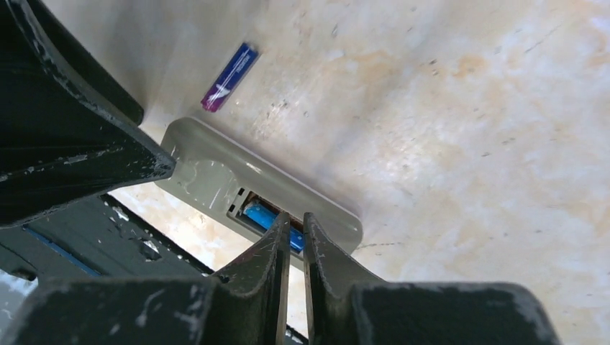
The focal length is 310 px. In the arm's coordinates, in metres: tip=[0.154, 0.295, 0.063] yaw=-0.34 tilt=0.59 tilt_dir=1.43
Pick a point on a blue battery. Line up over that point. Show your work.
Blue battery: pixel (263, 217)
Where the gripper would land: (304, 195)
Error right in the picture ≈ -0.023 m
Error up in the picture ≈ -0.015 m
Picture right, in the arm's axes = (cos(yaw), sin(yaw)) = (cos(-0.34), sin(-0.34)) = (0.943, -0.333)
Picture up, in the arm's axes = (-sin(yaw), cos(yaw)) = (0.333, 0.943)
Move = error right × picture right + error up × picture up = -0.023 × (0.943, -0.333) + (-0.015) × (0.333, 0.943) = (-0.027, -0.006) m
New position = tip + move = (0.154, 0.295) + (-0.027, -0.006) = (0.127, 0.289) m
Length of the move = √((-0.027)² + (-0.006)²) = 0.028 m
Lined up to begin with (within 0.02 m)? 0.028 ≥ 0.02, so no
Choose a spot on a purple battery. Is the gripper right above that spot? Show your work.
Purple battery: pixel (242, 60)
Where the gripper would land: (304, 195)
Error right in the picture ≈ -0.035 m
Error up in the picture ≈ 0.072 m
Picture right, in the arm's axes = (cos(yaw), sin(yaw)) = (cos(-0.34), sin(-0.34)) = (0.943, -0.333)
Picture up, in the arm's axes = (-sin(yaw), cos(yaw)) = (0.333, 0.943)
Move = error right × picture right + error up × picture up = -0.035 × (0.943, -0.333) + 0.072 × (0.333, 0.943) = (-0.009, 0.080) m
New position = tip + move = (0.154, 0.295) + (-0.009, 0.080) = (0.145, 0.375) m
Length of the move = √((-0.009)² + 0.080²) = 0.081 m
Lined up (within 0.02 m)? 0.081 ≥ 0.02, so no
